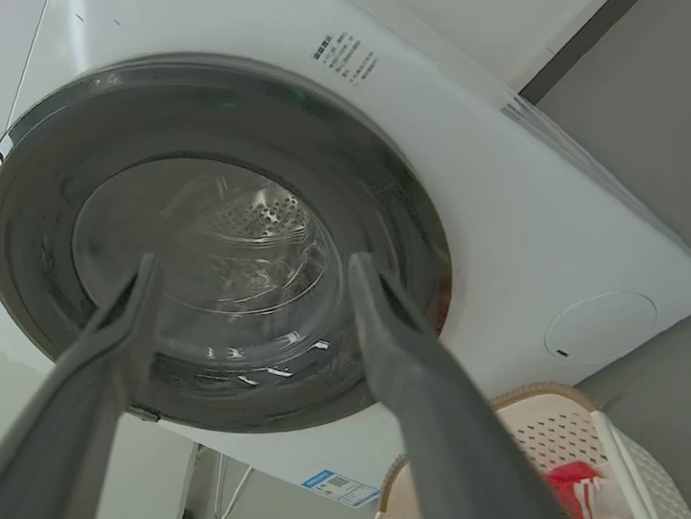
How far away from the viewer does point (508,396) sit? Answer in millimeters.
554 millimeters
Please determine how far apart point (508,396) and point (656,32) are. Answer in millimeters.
690 millimeters
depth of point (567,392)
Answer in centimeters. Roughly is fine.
50 centimeters
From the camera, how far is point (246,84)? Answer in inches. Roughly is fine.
13 inches
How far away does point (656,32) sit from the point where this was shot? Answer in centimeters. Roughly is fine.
86 centimeters
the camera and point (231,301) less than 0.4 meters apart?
No
